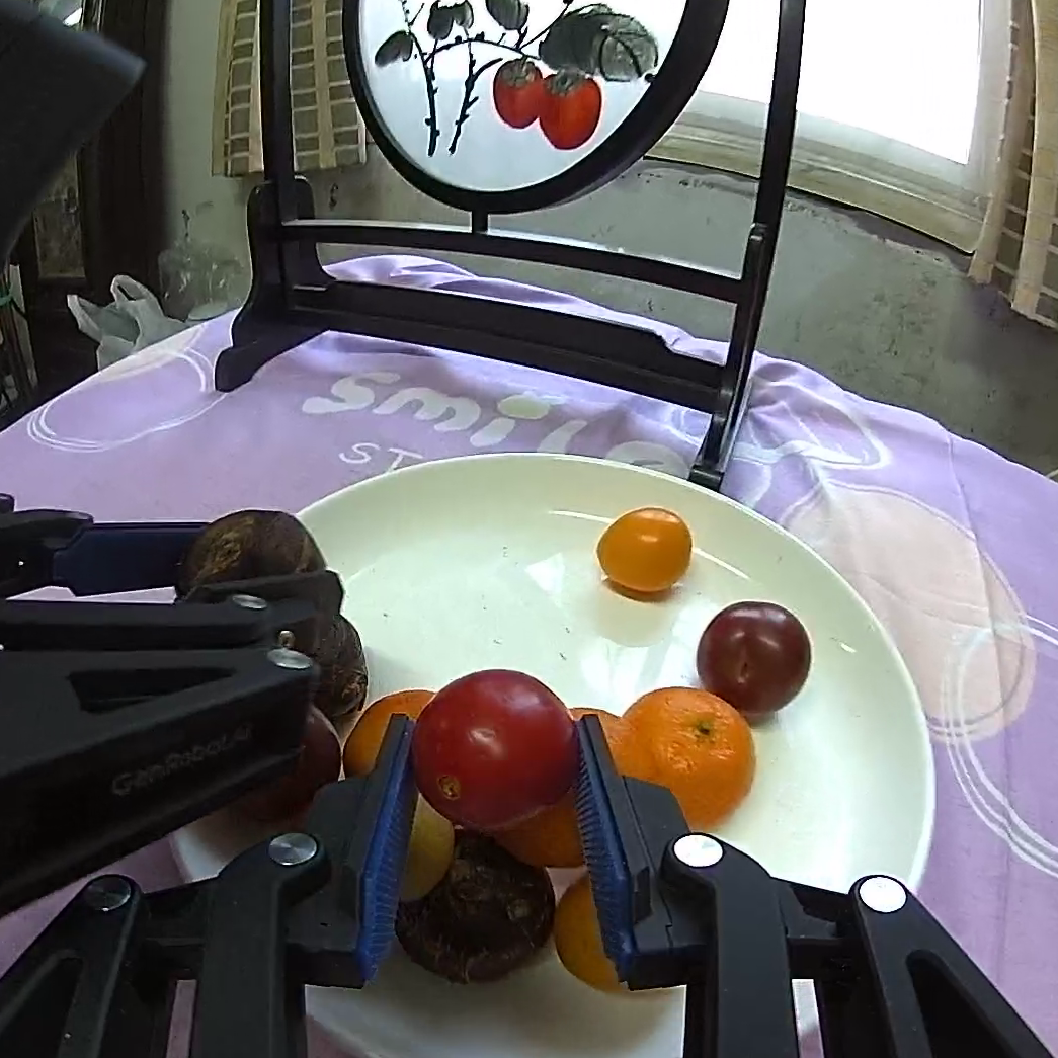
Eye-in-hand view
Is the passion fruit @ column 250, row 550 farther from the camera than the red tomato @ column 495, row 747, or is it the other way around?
the passion fruit

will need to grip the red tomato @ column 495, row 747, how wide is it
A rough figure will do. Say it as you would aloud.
three centimetres

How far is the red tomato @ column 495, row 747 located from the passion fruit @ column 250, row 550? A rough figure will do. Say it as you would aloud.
nine centimetres

